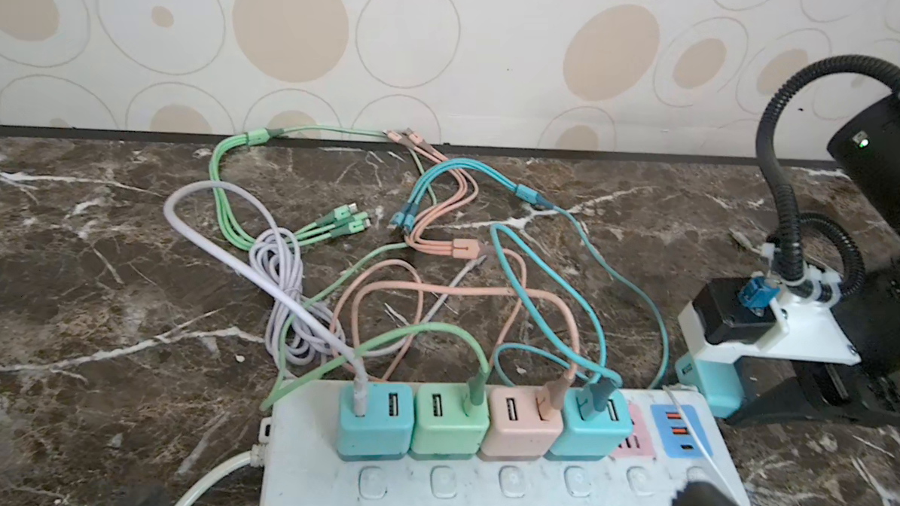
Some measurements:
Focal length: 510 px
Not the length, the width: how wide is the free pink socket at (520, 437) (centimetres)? 4.0 cm
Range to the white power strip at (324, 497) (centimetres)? 28.0 cm
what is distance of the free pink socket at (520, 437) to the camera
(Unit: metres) 0.280 m
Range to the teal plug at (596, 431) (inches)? 11.2 in
